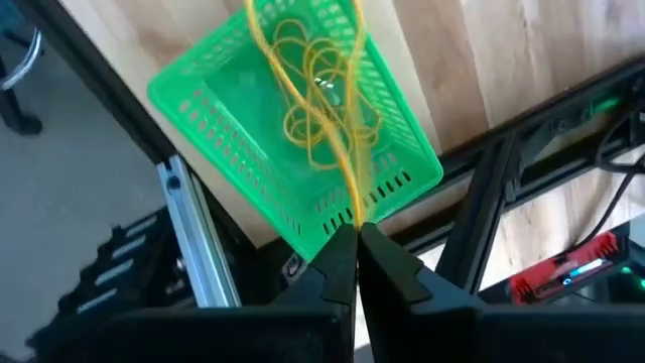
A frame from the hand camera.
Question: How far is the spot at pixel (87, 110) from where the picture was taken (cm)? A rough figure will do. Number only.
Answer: 97

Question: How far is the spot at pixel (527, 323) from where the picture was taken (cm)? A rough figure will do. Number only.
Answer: 3

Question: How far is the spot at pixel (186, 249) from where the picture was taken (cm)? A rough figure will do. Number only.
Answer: 23

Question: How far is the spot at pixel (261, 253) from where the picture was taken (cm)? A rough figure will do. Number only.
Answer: 28

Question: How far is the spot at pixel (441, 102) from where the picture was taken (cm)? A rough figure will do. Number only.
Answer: 26

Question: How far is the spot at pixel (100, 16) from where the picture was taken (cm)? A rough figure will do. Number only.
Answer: 20

